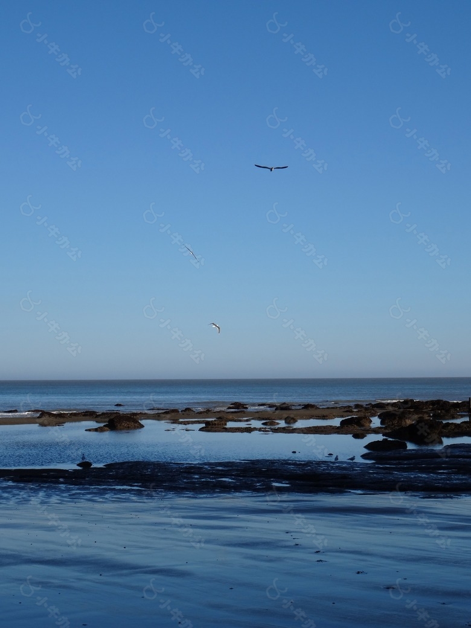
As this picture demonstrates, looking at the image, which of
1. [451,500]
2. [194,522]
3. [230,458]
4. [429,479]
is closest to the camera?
[194,522]

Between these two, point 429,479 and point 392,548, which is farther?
point 429,479

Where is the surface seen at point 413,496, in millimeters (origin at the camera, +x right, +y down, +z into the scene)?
(6004, 6126, 21766)

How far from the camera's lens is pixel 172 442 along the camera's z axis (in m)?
44.0

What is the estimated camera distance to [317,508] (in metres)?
19.5

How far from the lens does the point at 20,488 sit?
24156 mm

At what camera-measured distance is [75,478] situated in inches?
1051

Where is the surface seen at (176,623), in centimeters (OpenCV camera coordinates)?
(-92, 481, 1005)

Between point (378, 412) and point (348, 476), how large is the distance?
173 ft

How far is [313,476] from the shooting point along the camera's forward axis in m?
26.1

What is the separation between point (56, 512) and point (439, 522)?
1093 centimetres

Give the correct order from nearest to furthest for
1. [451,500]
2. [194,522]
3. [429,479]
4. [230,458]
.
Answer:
1. [194,522]
2. [451,500]
3. [429,479]
4. [230,458]

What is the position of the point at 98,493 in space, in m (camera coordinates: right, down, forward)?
(-4.93, 6.45, 23.30)

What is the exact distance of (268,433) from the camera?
5012 centimetres

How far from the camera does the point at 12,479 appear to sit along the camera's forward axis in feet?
86.5

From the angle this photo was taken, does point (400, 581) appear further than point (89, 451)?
No

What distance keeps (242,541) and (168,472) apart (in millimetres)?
13345

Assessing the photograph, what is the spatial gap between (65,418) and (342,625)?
62956 mm

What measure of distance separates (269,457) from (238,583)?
74.6ft

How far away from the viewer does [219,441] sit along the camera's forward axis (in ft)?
145

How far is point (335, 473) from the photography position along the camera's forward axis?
1053 inches

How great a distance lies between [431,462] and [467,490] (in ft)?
24.5

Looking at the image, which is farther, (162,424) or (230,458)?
(162,424)
